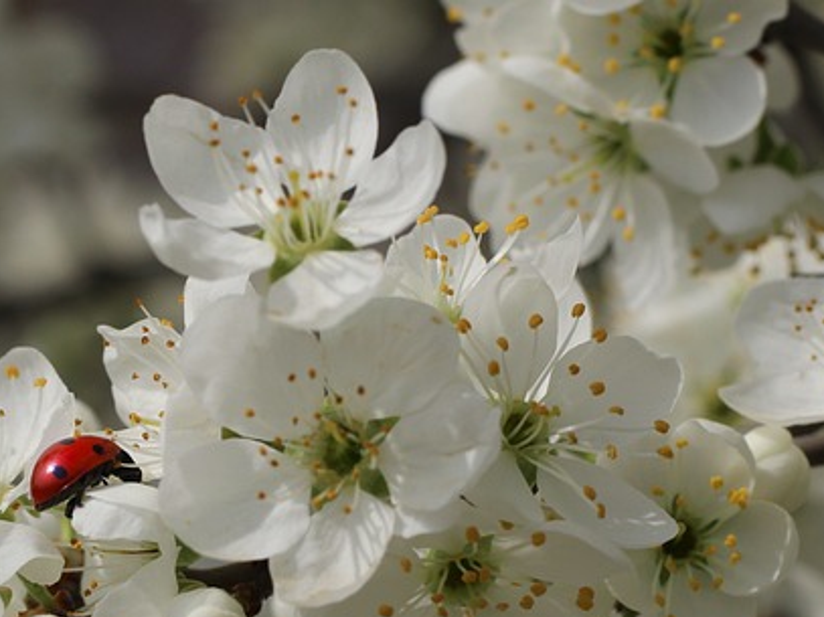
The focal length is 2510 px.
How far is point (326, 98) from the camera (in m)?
0.166
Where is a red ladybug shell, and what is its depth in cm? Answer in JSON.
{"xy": [77, 470], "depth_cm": 15.0}
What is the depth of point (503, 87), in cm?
19.6
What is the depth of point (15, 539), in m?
0.149
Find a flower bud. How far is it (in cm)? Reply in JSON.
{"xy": [780, 468], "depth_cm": 15.9}
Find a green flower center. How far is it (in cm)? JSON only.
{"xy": [343, 456], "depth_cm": 15.2}
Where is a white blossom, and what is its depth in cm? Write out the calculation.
Location: (322, 442)
Endpoints: (165, 514), (456, 377)
Size in pixels = sqrt((456 - 165)**2 + (514 - 377)**2) = 322 px
Actual size ~ 1.9 cm
Depth = focal length * actual size / size in pixels = 2510 * 1.9 / 322 = 14.8 cm
